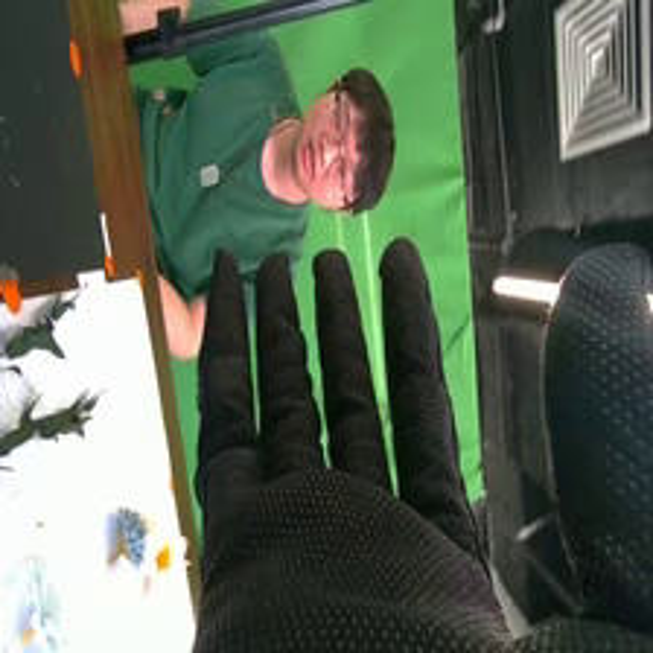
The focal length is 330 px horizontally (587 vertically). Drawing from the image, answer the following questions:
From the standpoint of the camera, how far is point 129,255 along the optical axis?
0.38 m

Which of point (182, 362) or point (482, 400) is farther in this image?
point (482, 400)

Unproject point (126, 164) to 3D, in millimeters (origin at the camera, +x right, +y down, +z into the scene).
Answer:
(-246, -109, 397)

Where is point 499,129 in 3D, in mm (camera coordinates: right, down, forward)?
(1244, -801, 2390)

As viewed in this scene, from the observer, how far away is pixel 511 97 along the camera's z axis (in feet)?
7.42

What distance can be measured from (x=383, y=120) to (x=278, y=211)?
0.30 metres

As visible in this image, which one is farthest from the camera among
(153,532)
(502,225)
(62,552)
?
(502,225)

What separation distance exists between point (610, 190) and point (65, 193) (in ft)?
7.26

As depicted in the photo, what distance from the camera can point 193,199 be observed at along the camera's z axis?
0.84m

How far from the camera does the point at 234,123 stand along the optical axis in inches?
33.01

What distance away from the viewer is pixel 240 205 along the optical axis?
0.85 meters

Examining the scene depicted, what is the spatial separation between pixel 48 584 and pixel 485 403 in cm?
318.5

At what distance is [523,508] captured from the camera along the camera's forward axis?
2.66 m

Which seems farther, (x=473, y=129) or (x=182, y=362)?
(x=473, y=129)

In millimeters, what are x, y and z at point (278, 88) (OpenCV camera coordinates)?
(-137, -354, 877)

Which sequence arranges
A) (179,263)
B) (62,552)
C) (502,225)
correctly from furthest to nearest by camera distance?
(502,225)
(179,263)
(62,552)

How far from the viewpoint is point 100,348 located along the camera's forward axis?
0.989 feet

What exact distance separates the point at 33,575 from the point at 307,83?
1264 millimetres

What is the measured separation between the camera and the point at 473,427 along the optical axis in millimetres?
1537

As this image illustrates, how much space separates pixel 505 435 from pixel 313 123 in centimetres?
259.2

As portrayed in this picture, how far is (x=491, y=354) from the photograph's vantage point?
279.5 centimetres

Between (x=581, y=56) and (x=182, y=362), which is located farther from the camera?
(x=581, y=56)

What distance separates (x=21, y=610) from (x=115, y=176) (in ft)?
0.86
